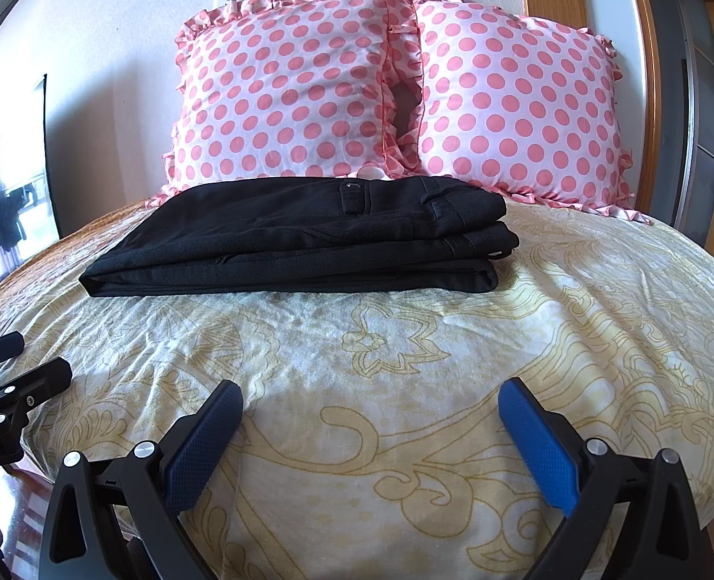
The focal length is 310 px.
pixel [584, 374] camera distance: 0.098m
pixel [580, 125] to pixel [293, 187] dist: 0.450m
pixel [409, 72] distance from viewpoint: 0.451m
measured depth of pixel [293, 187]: 0.322m
